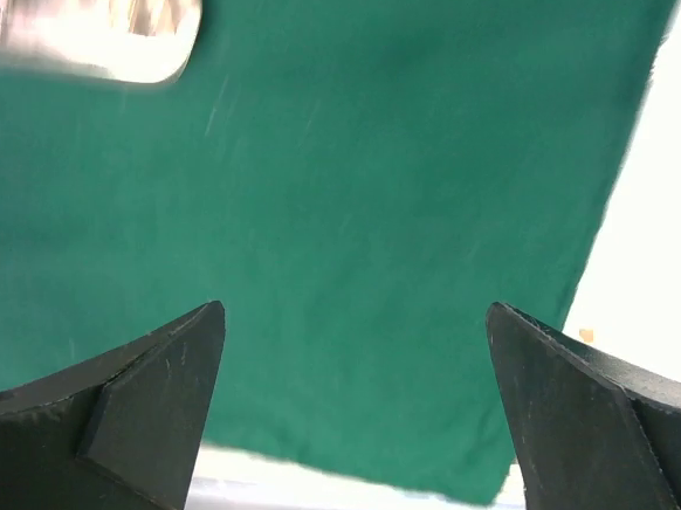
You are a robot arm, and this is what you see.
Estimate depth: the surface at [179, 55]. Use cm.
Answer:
22.2 cm.
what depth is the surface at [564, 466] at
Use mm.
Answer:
93 mm.
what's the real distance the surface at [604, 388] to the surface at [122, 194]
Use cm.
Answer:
28.1 cm.
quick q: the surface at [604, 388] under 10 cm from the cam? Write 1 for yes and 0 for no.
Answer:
1
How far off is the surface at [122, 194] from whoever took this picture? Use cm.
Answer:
28.6 cm.
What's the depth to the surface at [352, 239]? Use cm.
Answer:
26.5 cm.
